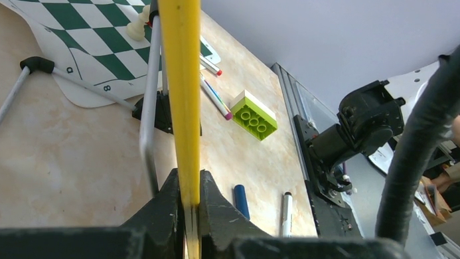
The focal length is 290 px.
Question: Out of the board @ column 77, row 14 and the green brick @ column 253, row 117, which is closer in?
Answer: the board

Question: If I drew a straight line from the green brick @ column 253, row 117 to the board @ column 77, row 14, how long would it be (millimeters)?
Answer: 252 millimeters

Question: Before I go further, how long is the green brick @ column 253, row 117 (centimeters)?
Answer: 7.1 centimeters

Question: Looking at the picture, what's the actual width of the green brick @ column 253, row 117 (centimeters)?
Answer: 4.3 centimeters

